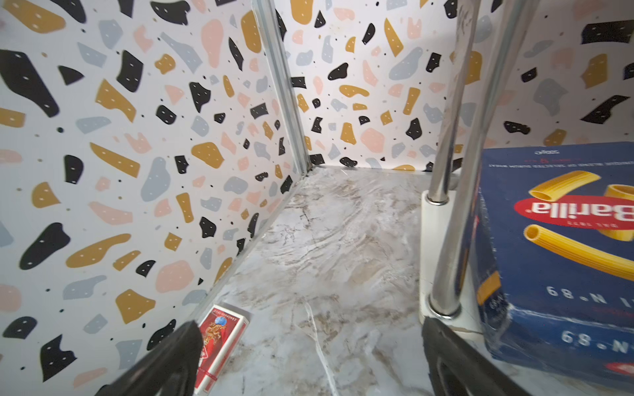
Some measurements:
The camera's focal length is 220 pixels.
how far is the wide Barilla box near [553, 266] away from the gripper tips Answer: 17.8 cm
